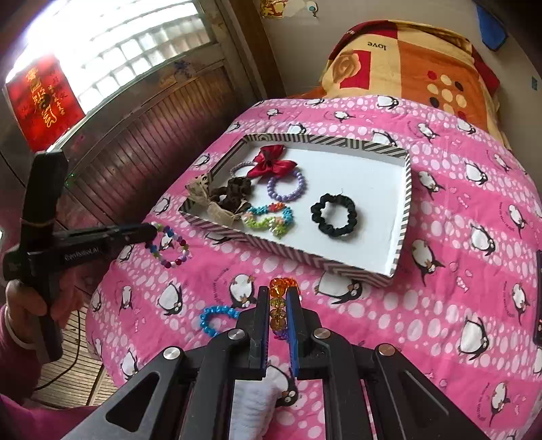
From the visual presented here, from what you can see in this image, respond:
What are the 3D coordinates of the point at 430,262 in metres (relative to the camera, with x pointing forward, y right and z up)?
(0.202, 0.193, -0.028)

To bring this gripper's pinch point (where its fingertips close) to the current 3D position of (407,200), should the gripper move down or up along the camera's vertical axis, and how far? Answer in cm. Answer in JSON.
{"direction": "up", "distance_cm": 8.7}

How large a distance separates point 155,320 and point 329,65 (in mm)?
783

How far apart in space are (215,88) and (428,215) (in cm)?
70.7

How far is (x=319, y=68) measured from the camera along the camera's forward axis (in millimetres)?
580

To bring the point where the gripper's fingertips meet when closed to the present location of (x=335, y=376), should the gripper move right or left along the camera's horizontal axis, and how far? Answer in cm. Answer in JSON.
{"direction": "right", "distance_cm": 1.7}

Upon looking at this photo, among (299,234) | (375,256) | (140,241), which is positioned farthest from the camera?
(299,234)

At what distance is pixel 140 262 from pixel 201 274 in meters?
0.155

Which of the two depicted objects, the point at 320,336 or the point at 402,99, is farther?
the point at 402,99

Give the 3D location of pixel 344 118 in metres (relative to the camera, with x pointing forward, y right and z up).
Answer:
(0.382, 0.155, 0.264)

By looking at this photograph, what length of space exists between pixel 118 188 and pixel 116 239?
0.411m

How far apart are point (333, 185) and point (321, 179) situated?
0.024 m

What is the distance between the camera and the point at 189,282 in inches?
11.21

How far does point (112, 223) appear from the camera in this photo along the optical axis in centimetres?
44.7

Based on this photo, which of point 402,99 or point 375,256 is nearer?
point 375,256

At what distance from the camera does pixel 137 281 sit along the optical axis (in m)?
0.312

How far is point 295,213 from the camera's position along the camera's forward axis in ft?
0.974

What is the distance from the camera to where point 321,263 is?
0.724ft

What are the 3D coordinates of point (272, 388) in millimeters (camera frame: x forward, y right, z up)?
(163, 0, -143)

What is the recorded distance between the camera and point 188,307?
262 mm

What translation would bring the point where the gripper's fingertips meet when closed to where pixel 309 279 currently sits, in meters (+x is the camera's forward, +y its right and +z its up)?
(0.110, 0.041, -0.009)

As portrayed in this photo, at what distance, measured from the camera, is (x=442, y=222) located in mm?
221

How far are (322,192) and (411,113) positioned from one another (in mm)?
297

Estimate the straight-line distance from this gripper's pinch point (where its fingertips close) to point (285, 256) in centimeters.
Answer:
13.1

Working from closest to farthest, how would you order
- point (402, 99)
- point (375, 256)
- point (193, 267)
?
point (375, 256) → point (193, 267) → point (402, 99)

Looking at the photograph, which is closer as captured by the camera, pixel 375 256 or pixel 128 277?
pixel 375 256

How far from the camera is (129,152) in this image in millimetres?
424
